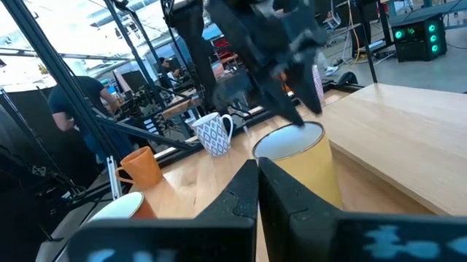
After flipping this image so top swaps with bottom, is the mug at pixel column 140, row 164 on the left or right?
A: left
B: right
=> A
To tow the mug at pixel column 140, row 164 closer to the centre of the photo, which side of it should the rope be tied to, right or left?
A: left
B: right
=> B
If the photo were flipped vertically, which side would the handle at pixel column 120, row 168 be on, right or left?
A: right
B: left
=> B
